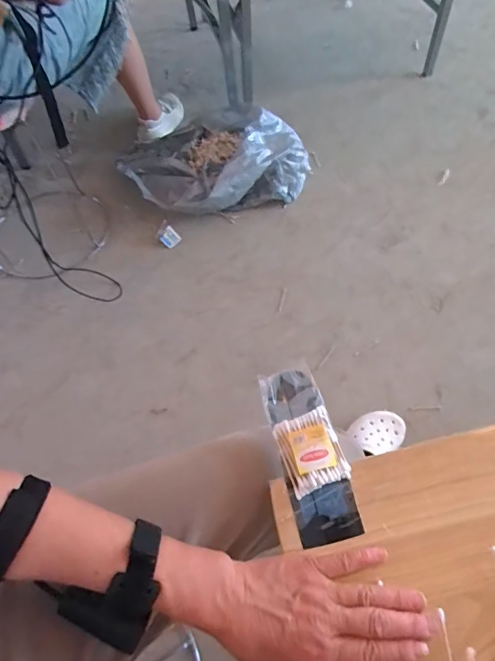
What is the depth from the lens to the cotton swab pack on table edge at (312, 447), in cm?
43.9
